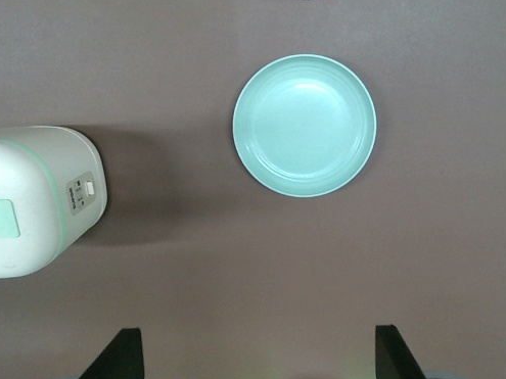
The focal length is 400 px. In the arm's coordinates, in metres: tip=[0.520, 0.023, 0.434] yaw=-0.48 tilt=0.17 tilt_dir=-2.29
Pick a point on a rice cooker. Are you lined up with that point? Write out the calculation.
Rice cooker: at (17, 201)
Where the gripper would land: (293, 135)
Offset right in the picture: about -0.291 m
Offset up in the picture: about -0.036 m
Picture right, in the arm's axes = (cos(yaw), sin(yaw)) = (cos(-0.48), sin(-0.48)) = (0.887, -0.462)
Picture up, in the arm's axes = (-sin(yaw), cos(yaw)) = (0.462, 0.887)
Move = offset right * picture right + offset up * picture up = -0.291 * (0.887, -0.462) + (-0.036) * (0.462, 0.887) = (-0.275, 0.103) m
Goal = tip + move = (0.520, 0.023) + (-0.275, 0.103) = (0.245, 0.126) m
Length of the move = sqrt((-0.275)^2 + 0.103^2) = 0.294 m
Lined up (within 0.02 m)? 0.294 >= 0.02, so no
